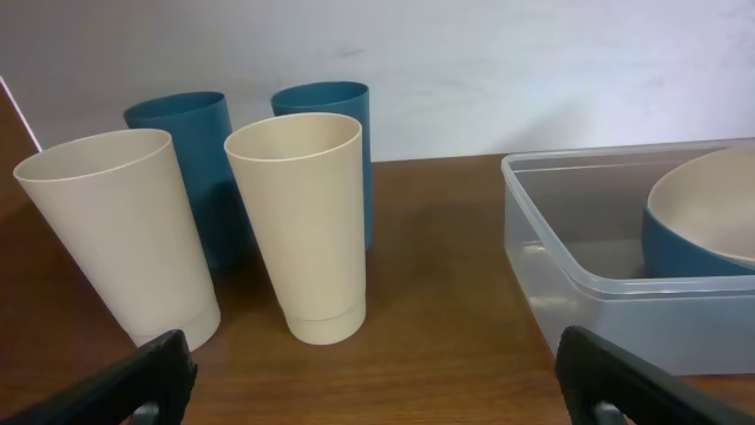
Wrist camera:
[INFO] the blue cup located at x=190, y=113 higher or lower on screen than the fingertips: higher
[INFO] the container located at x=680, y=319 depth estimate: 0.224 meters
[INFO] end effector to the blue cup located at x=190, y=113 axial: 0.257 meters
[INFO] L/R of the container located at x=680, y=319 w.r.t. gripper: right
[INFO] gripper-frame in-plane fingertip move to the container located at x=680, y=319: right 0.179 meters, then down 0.083 meters
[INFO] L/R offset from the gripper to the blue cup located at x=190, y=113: left 0.161 meters
